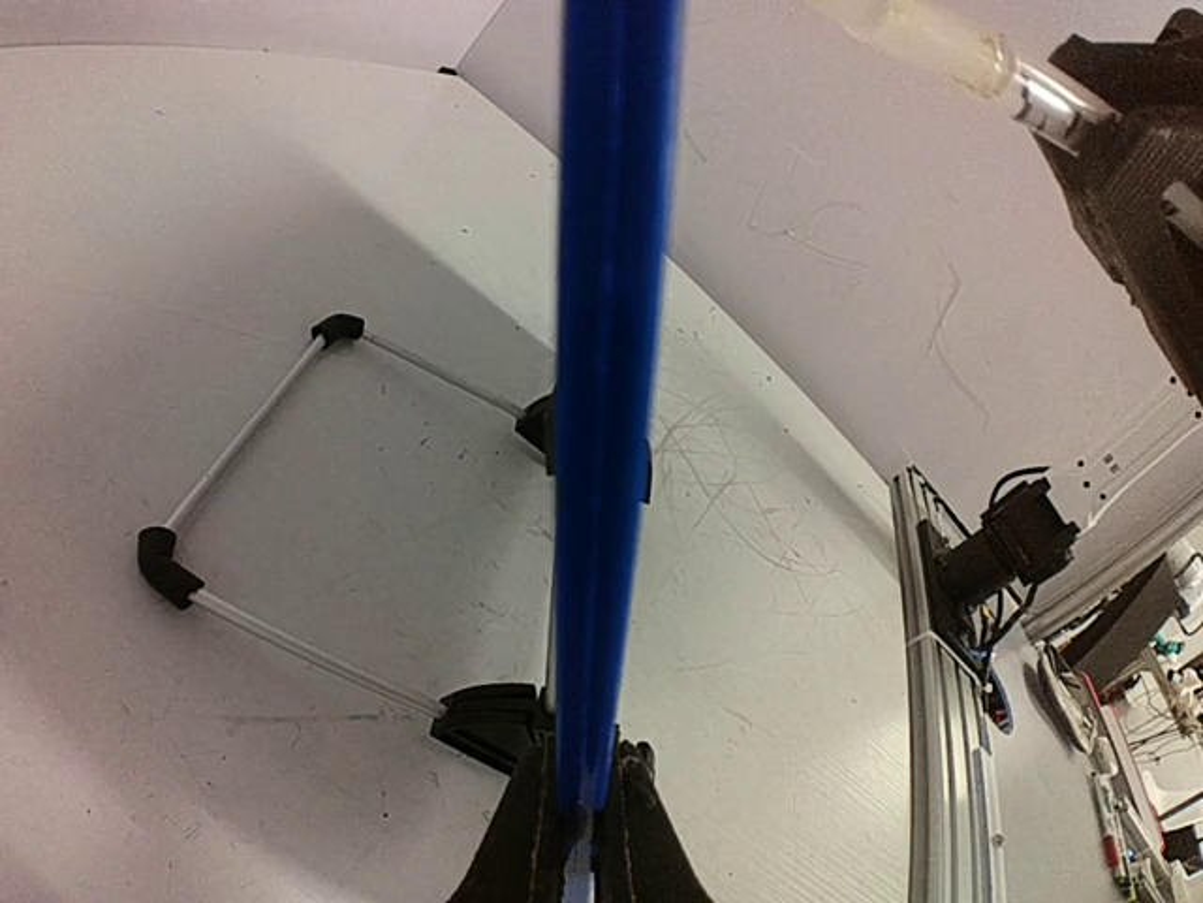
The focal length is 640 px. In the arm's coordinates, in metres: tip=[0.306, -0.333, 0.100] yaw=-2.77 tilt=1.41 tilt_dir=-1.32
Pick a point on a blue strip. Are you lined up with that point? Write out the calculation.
Blue strip: pixel (621, 42)
Going straight down, the gripper lands at: (375, 862)
Error right in the image ~ -0.056 m (measured parallel to the ground, though from here the point appears right of the landing spot)
Error up in the image ~ -0.011 m (measured parallel to the ground, though from here the point appears above the landing spot)
Image right, in the arm's axes = (cos(yaw), sin(yaw)) = (cos(-2.77), sin(-2.77)) = (-0.932, -0.363)
Image up, in the arm's axes = (-sin(yaw), cos(yaw)) = (0.363, -0.932)
Move = error right * image right + error up * image up = -0.056 * (-0.932, -0.363) + (-0.011) * (0.363, -0.932) = (0.048, 0.031) m
Target = tip + move = (0.306, -0.333) + (0.048, 0.031) = (0.354, -0.302) m
Length of the move = sqrt(0.048**2 + 0.031**2) = 0.057 m
Lined up (within 0.02 m)? 0.057 >= 0.02, so no
